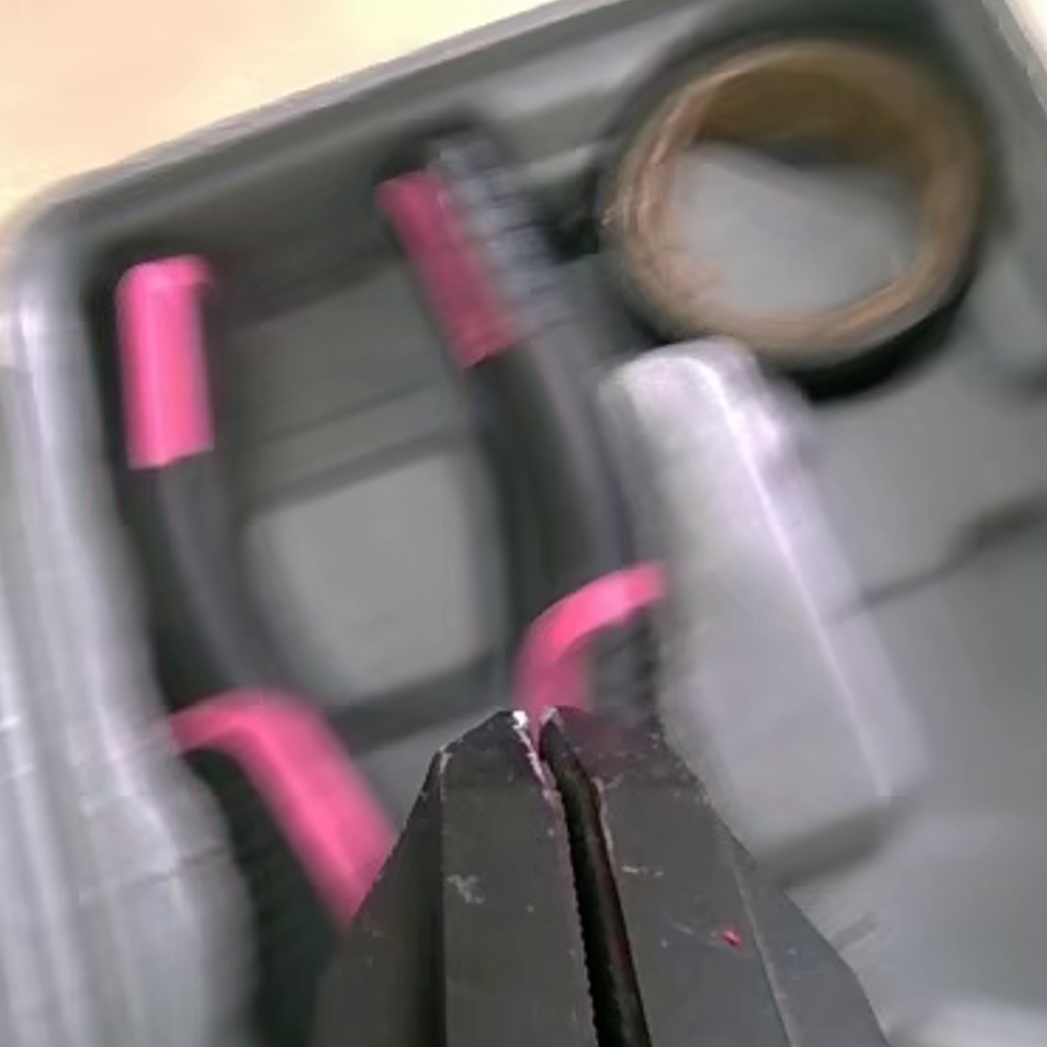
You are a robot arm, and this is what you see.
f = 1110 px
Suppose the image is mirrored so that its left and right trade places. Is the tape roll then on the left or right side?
left
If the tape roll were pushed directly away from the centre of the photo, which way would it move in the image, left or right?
right
